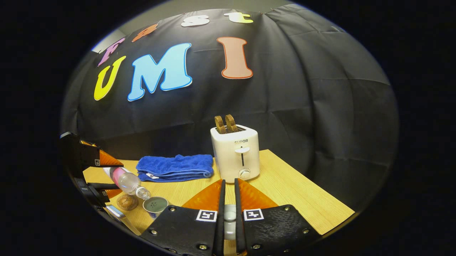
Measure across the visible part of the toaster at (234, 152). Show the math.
Physical size ~ 12.1 cm
Edges: (214, 156), (258, 149)
Size in pixels = sqrt((258 - 214)**2 + (156 - 149)**2) = 45 px
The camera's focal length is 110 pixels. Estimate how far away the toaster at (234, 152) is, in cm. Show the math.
Distance from the camera = focal length * physical size / size in pixels = 110 * 12.1 / 45 = 29.6 cm
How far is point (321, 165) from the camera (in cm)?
36.9
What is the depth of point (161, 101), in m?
0.426
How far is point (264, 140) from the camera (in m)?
0.554
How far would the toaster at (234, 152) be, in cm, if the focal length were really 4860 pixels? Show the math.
Distance from the camera = focal length * physical size / size in pixels = 4860 * 12.1 / 45 = 1306.8 cm
